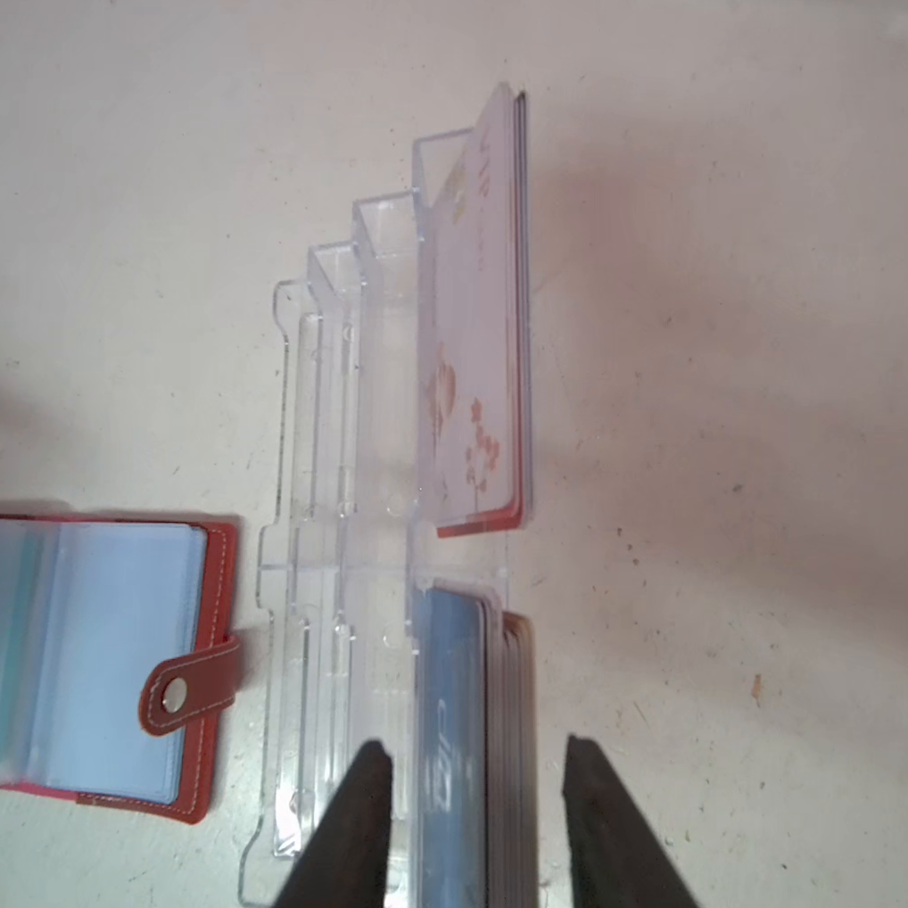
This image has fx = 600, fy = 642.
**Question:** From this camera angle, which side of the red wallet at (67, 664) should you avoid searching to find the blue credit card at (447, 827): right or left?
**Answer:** left

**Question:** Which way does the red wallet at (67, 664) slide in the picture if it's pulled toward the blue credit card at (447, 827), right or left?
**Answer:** right

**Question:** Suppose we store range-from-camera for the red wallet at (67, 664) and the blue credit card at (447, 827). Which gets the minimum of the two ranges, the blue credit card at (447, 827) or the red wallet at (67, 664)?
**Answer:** the blue credit card

